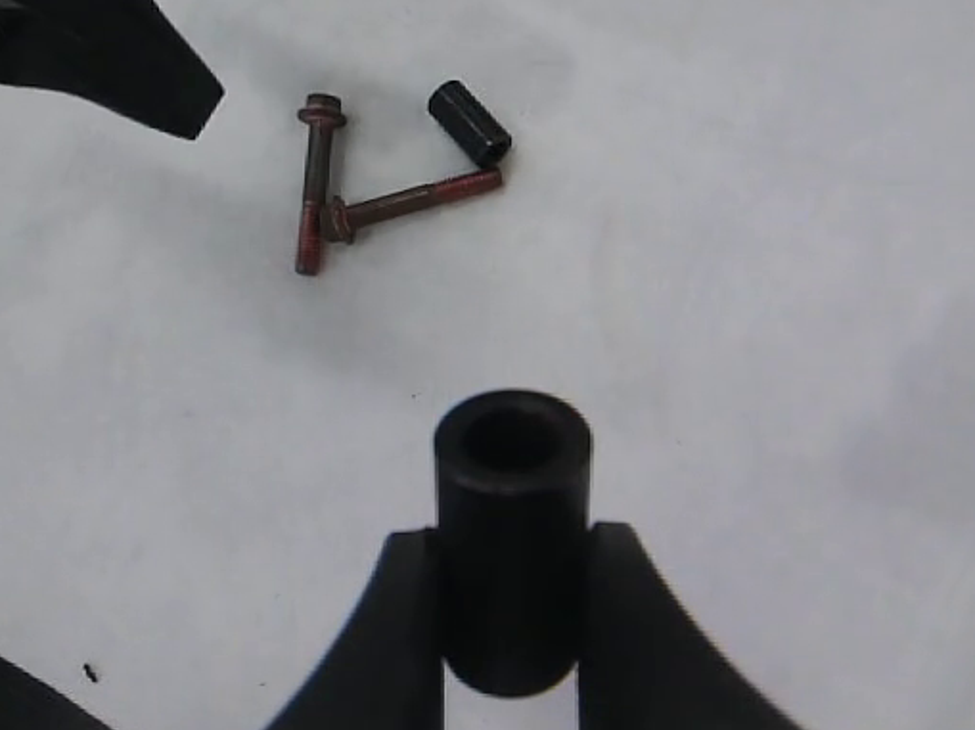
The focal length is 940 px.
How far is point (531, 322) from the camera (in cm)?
36.7
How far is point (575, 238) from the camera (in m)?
0.371
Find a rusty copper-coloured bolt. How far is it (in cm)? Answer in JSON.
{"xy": [343, 219], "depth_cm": 37.9}
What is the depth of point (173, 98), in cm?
28.5
